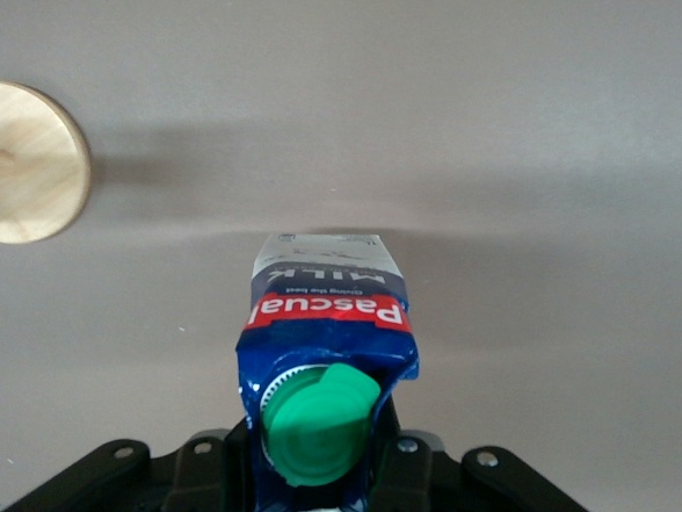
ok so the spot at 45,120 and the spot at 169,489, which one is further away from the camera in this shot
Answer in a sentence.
The spot at 45,120 sits farther back.
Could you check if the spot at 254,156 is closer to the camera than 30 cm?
no
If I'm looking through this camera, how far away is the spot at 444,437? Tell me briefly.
40.4 cm.
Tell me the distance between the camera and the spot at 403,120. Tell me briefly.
Somewhere near 35.3 cm.
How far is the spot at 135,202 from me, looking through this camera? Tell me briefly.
Roughly 36.8 cm.
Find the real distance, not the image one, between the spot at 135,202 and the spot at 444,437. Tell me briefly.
33.6 cm
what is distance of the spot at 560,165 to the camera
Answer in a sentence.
It's 35.8 cm away.
